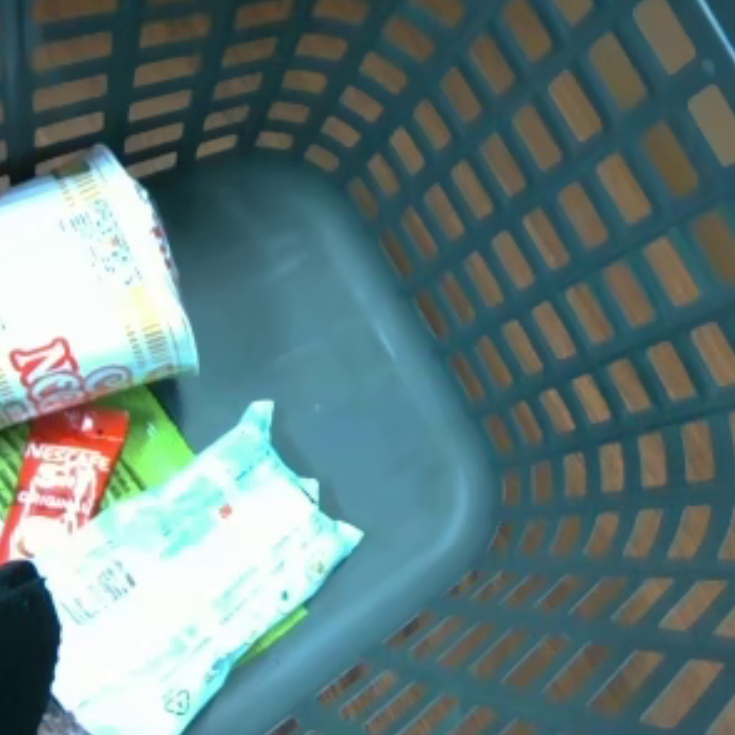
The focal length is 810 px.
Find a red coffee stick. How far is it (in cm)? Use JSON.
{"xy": [78, 437], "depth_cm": 31.3}
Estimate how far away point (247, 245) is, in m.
0.393
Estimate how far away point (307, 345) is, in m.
0.392
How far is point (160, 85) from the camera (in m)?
0.302
